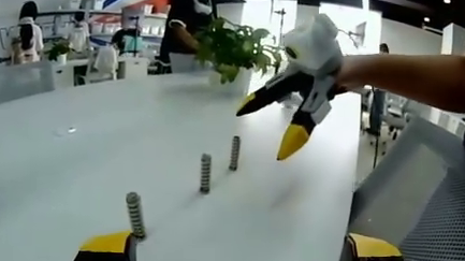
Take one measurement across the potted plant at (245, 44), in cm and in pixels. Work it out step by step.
Physical size ≈ 26.5 cm
Endpoints: (212, 69), (266, 29)
Size in the image = sqrt((266 - 212)^2 + (69 - 29)^2) = 67 px
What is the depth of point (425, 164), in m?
0.231
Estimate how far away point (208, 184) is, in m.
0.309
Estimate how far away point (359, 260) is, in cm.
7.7
